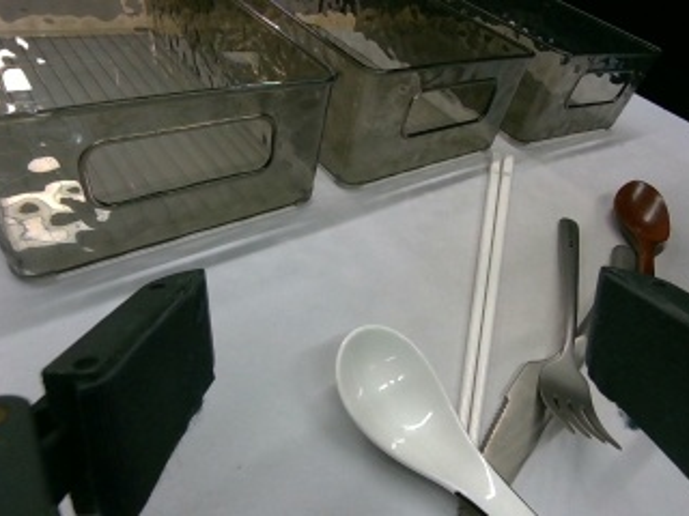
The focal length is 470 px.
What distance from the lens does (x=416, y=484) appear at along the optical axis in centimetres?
16.9

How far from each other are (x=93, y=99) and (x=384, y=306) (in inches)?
9.28

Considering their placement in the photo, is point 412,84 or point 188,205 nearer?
point 188,205

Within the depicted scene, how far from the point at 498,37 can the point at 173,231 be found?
0.874ft

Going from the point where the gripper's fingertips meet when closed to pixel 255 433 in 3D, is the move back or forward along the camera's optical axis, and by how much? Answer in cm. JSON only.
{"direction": "forward", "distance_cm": 6.0}

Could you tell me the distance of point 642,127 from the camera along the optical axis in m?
0.468

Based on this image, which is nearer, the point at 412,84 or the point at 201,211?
the point at 201,211

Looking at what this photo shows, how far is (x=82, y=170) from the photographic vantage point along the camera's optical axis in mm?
181

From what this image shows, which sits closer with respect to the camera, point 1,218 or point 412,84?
point 1,218

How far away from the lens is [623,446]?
0.195 metres

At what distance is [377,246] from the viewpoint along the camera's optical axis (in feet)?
0.852

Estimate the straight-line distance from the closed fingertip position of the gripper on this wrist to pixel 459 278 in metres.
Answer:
0.148

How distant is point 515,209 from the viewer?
1.023 ft

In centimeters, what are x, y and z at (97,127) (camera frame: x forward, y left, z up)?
(17.3, 8.9, 4.7)

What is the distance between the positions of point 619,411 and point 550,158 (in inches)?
9.17

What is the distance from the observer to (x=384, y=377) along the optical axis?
0.607ft

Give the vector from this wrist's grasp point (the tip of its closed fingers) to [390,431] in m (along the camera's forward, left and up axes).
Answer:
(0.062, -0.003, -0.058)

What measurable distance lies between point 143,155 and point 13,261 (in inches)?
4.09

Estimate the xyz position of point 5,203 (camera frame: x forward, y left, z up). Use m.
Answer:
(0.173, 0.123, 0.020)

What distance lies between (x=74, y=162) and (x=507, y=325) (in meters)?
0.204

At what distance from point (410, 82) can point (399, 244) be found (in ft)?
0.293

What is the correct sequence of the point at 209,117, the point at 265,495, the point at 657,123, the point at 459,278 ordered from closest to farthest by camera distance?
the point at 265,495 < the point at 209,117 < the point at 459,278 < the point at 657,123

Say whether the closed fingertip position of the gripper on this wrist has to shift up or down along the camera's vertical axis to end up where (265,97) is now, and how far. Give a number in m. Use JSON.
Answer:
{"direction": "up", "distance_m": 0.078}

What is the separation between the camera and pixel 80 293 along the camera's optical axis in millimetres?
203

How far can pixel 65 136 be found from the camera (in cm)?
16.8

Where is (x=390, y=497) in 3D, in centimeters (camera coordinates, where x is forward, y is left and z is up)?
(16.5, -1.6, -8.5)

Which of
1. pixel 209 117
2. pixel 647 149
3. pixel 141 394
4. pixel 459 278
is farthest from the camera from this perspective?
pixel 647 149
